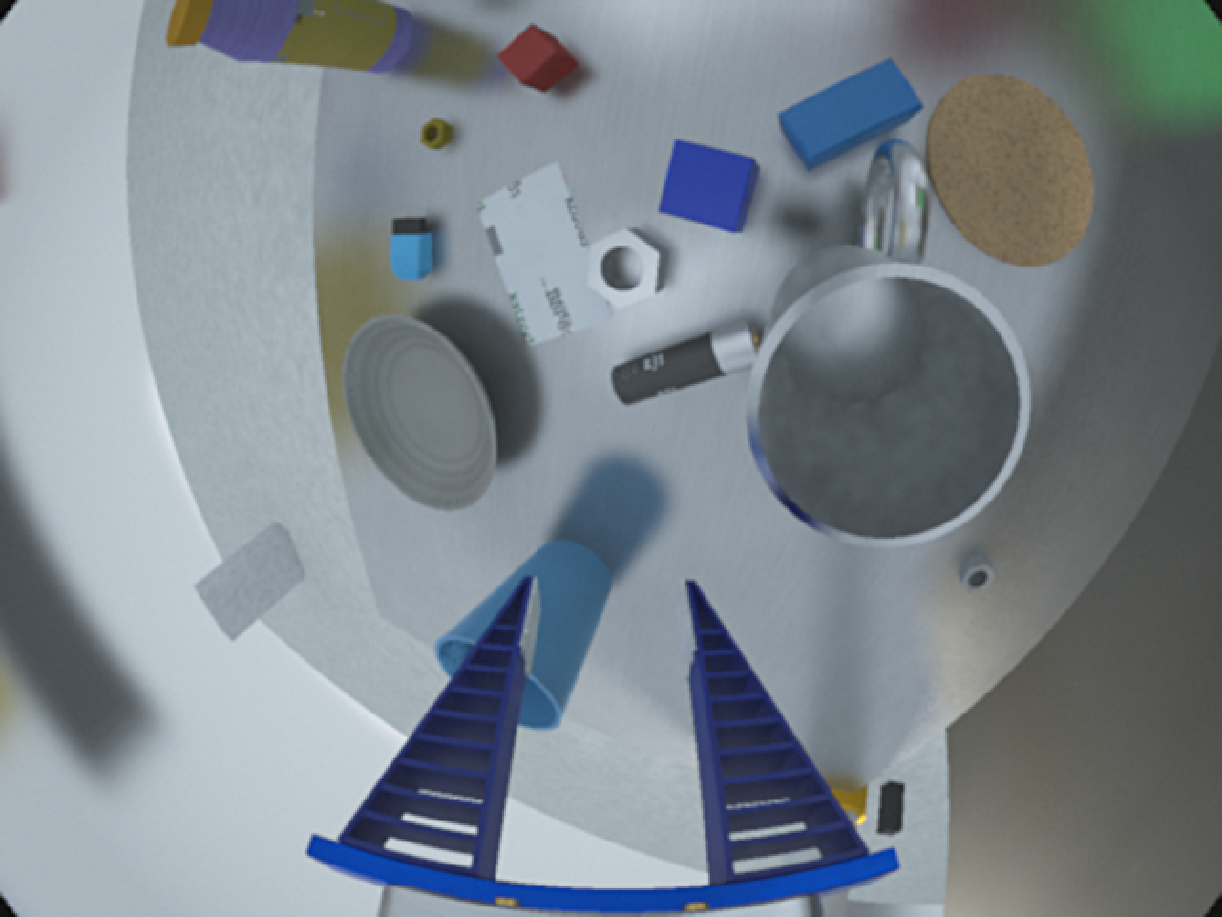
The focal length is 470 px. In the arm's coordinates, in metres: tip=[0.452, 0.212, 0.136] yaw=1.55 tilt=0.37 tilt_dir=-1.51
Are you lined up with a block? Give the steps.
Block: at (848, 113)
Going straight down, the gripper lands at: (693, 437)
Offset right in the image ≈ 0.053 m
Offset up in the image ≈ 0.157 m
Image right, in the arm's axes = (cos(yaw), sin(yaw)) = (cos(1.55), sin(1.55)) = (0.021, 1.000)
Image up, in the arm's axes = (-sin(yaw), cos(yaw)) = (-1.000, 0.021)
Move = offset right · image right + offset up · image up = 0.053 · (0.021, 1.000) + 0.157 · (-1.000, 0.021) = (-0.156, 0.056) m
Target = tip + move = (0.452, 0.212) + (-0.156, 0.056) = (0.296, 0.268) m
Length of the move = √((-0.156)² + 0.056²) = 0.166 m
Lined up (within 0.02 m)? 0.166 ≥ 0.02, so no
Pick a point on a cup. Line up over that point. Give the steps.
Cup: at (560, 633)
Going straight down, the gripper lands at: (693, 437)
Offset right in the image ≈ -0.046 m
Offset up in the image ≈ -0.096 m
Image right, in the arm's axes = (cos(yaw), sin(yaw)) = (cos(1.55), sin(1.55)) = (0.021, 1.000)
Image up, in the arm's axes = (-sin(yaw), cos(yaw)) = (-1.000, 0.021)
Move = offset right · image right + offset up · image up = -0.046 · (0.021, 1.000) + (-0.096) · (-1.000, 0.021) = (0.095, -0.048) m
Target = tip + move = (0.452, 0.212) + (0.095, -0.048) = (0.547, 0.164) m
Length of the move = √(0.095² + (-0.048)²) = 0.106 m
Already lined up (within 0.02 m)? 0.106 ≥ 0.02, so no
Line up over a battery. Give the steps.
Battery: at (686, 363)
Going straight down, the gripper lands at: (693, 437)
Offset right in the image ≈ -0.004 m
Offset up in the image ≈ 0.046 m
Image right, in the arm's axes = (cos(yaw), sin(yaw)) = (cos(1.55), sin(1.55)) = (0.021, 1.000)
Image up, in the arm's axes = (-sin(yaw), cos(yaw)) = (-1.000, 0.021)
Move = offset right · image right + offset up · image up = -0.004 · (0.021, 1.000) + 0.046 · (-1.000, 0.021) = (-0.046, -0.003) m
Target = tip + move = (0.452, 0.212) + (-0.046, -0.003) = (0.406, 0.209) m
Length of the move = √((-0.046)² + (-0.003)²) = 0.046 m
Already lined up (within 0.02 m)? 0.046 ≥ 0.02, so no
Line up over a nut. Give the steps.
Nut: at (608, 274)
Going straight down, the gripper lands at: (693, 437)
Offset right in the image ≈ -0.046 m
Offset up in the image ≈ 0.081 m
Image right, in the arm's axes = (cos(yaw), sin(yaw)) = (cos(1.55), sin(1.55)) = (0.021, 1.000)
Image up, in the arm's axes = (-sin(yaw), cos(yaw)) = (-1.000, 0.021)
Move = offset right · image right + offset up · image up = -0.046 · (0.021, 1.000) + 0.081 · (-1.000, 0.021) = (-0.082, -0.044) m
Target = tip + move = (0.452, 0.212) + (-0.082, -0.044) = (0.370, 0.168) m
Length of the move = √((-0.082)² + (-0.044)²) = 0.093 m
Already lined up (within 0.02 m)? 0.093 ≥ 0.02, so no
